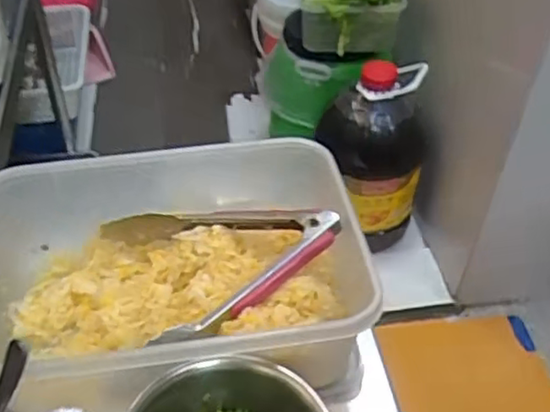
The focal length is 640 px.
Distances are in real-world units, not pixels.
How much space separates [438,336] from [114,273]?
3.934 ft

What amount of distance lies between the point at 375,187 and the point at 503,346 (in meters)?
0.504

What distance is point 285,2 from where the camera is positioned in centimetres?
172.3

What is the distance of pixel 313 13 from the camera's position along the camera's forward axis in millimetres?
1499

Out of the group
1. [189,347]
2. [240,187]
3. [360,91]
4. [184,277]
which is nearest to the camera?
[189,347]

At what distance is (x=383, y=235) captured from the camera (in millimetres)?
1728

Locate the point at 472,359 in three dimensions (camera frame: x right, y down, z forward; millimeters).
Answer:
(486, 379, 1605)

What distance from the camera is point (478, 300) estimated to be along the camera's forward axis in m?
1.607

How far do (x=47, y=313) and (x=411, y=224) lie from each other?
131.4 centimetres

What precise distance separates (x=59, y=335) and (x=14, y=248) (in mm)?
100

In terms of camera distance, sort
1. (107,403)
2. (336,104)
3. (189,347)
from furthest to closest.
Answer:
1. (336,104)
2. (107,403)
3. (189,347)

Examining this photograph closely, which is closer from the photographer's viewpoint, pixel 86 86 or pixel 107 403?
pixel 107 403

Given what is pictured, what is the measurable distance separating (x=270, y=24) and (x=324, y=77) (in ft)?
1.063

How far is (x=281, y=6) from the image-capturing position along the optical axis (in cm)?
173.6

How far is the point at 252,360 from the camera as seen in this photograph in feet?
1.447

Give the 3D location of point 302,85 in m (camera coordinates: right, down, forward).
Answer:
(0.069, -0.303, 1.652)

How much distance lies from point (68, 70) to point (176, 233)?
1.712 meters

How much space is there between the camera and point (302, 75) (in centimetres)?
162.2

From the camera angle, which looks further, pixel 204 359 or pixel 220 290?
pixel 220 290

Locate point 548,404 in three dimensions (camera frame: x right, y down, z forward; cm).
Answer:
(66.4, 48.5, 159.1)

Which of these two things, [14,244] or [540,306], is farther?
[540,306]

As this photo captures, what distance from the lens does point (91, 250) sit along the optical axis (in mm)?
595

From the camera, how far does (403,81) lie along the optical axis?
4.848ft
